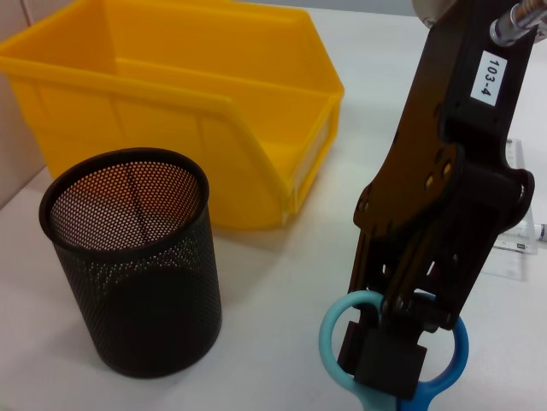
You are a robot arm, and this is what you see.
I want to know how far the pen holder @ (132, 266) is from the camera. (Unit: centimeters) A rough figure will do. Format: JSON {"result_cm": 24}
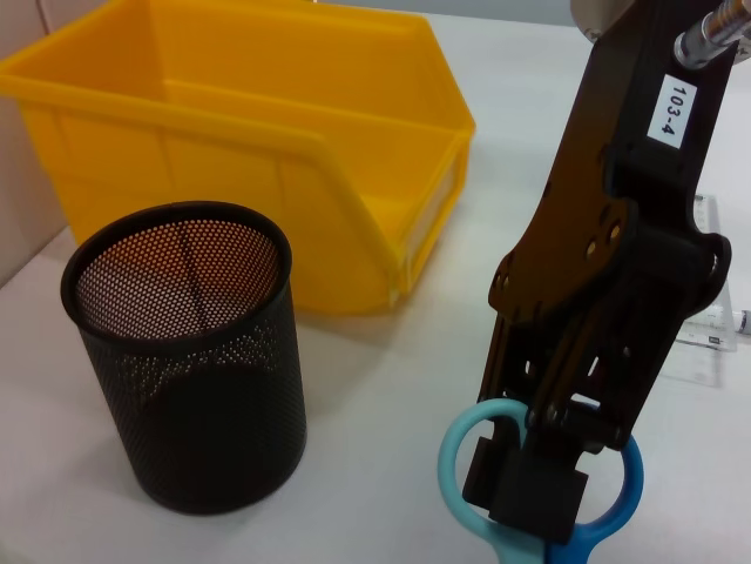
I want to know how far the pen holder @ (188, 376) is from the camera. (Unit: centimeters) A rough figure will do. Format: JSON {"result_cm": 25}
